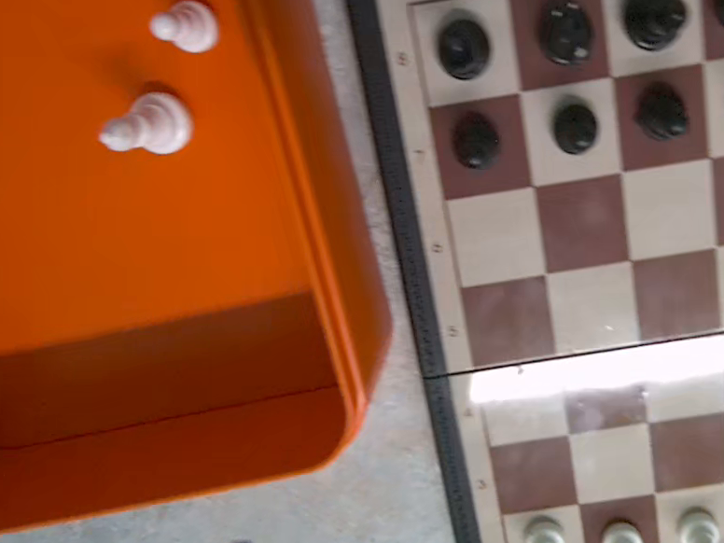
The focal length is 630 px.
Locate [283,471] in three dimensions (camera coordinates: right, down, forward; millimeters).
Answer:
(-21, 57, 215)

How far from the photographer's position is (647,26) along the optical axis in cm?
17.4

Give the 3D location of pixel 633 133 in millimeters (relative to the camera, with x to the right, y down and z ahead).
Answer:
(91, -43, 195)

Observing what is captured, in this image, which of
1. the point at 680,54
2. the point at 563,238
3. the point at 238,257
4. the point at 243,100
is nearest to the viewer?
the point at 680,54

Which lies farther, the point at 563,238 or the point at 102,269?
the point at 102,269

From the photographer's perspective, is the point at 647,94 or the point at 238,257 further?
the point at 238,257

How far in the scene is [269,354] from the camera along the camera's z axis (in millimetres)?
267

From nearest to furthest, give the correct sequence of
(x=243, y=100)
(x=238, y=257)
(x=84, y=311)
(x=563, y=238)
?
(x=563, y=238), (x=243, y=100), (x=238, y=257), (x=84, y=311)

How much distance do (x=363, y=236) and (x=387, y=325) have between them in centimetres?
3.4

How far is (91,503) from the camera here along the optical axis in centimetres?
23.5

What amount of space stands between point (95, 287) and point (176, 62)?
0.088 meters

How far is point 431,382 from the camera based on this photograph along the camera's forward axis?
0.242 meters

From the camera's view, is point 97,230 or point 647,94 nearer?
point 647,94

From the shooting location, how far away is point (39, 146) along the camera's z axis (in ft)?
0.848

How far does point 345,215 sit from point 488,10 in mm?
79

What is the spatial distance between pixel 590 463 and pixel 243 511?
149mm

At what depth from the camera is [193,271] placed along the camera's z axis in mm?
262

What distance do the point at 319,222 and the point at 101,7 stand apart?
0.112 metres

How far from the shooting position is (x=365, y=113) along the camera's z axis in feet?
0.752

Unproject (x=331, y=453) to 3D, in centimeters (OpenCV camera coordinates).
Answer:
(-0.7, 5.2, 20.8)

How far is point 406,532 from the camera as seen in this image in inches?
11.26

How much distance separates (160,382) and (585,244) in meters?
0.174

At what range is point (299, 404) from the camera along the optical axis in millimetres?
260
